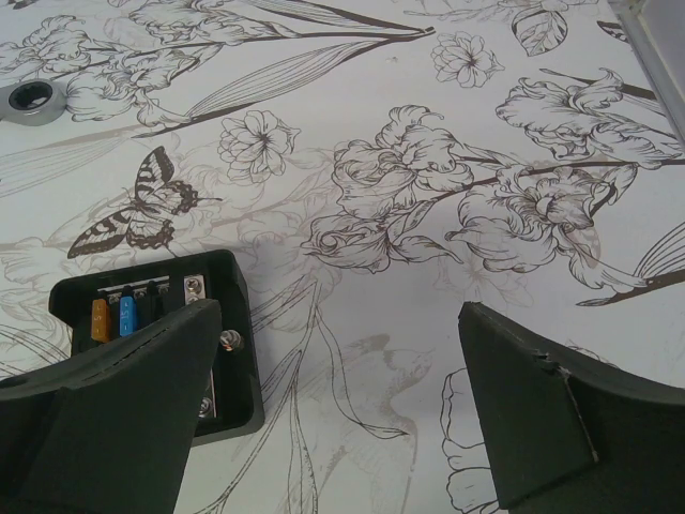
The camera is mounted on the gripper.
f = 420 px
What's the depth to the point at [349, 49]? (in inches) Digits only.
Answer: 12.9
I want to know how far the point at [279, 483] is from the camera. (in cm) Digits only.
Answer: 19.1
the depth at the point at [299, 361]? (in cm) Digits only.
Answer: 21.7
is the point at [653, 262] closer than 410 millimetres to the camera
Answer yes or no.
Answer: yes
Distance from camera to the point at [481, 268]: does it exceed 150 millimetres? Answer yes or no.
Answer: yes
